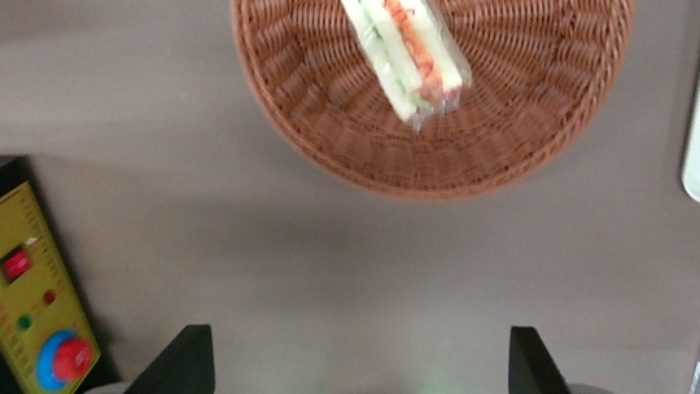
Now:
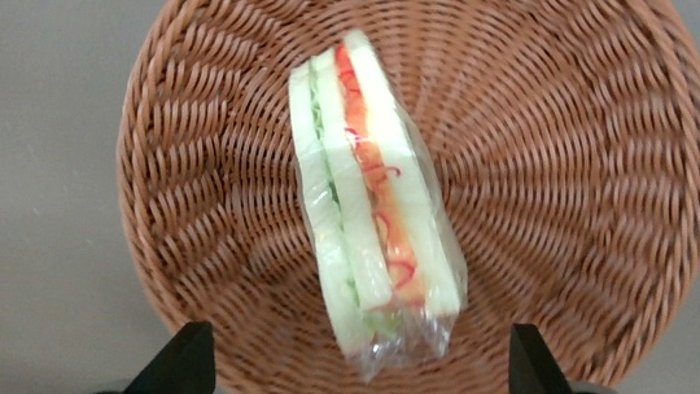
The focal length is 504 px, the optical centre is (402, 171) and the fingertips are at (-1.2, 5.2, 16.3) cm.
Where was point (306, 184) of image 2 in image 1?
[359, 32]
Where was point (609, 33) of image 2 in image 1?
out of view
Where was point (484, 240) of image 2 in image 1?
[484, 51]
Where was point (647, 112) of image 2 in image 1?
out of view
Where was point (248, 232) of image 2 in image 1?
[324, 78]
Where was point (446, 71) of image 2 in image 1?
out of view
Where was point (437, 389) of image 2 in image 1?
[470, 156]
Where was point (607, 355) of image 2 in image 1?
[575, 109]
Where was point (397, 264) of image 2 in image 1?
[422, 65]
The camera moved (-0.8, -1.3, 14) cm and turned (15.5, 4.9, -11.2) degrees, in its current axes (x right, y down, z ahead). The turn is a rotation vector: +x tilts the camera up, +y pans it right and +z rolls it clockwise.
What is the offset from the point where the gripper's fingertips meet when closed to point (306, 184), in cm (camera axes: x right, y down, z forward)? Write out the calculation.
Match in image 1: (359, 32)
Lens distortion: small
With the camera's turn undone = (359, 32) rotated by (-15.5, -4.9, 11.2) degrees = (332, 161)
Disparity in x = 332 - 306 = 26 px
Pixels from centre = 332 - 402 = -70 px
Depth = (focal length * move right - pixels from centre * move ahead) / disparity = (504 * (-0.8) - (-70) * 14) / 26 = (-403.2 - (-980)) / 26 = 576.8 / 26 = 22.2 cm
Right of the camera = (x - centre x) * depth / focal length = (306 - 402) * 22.2 / 504 = -4.2 cm
Down from the camera = (y - centre y) * depth / focal length = (184 - 171) * 22.2 / 504 = 0.6 cm
From the fingertips = (right, down, depth) - fingertips = (-4.2, 0.6, 22.2) - (-1.2, 5.2, 16.3) = (-3.0, -4.6, 5.9) cm
Between the fingers? no
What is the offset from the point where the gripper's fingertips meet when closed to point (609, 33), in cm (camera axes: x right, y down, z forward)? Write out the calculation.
Match in image 1: out of view, so can't triangulate
Estimated depth: about 24.4 cm
Right of the camera = (x - centre x) * depth / focal length = (609 - 402) * 24.4 / 504 = 10.0 cm
Down from the camera = (y - centre y) * depth / focal length = (33 - 171) * 24.4 / 504 = -6.7 cm
From the fingertips = (right, down, depth) - fingertips = (10.0, -6.7, 24.4) - (-1.2, 5.2, 16.3) = (11.2, -11.9, 8.1) cm
Between the fingers? no
